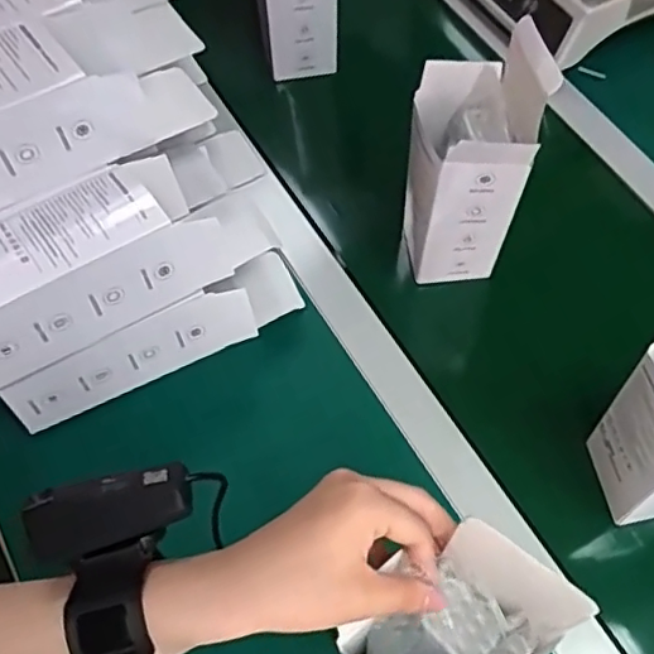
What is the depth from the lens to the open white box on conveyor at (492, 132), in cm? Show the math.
Opposite edges: (524, 17), (431, 284)
Physical size parallel to the image plane ≈ 23.2 cm
Apparent size = √((524 − 431)² + (284 − 17)²) = 283 px
Focal length ≈ 710 px
Distance = focal length × physical size / apparent size = 710 × 23.2 / 283 = 58.2 cm
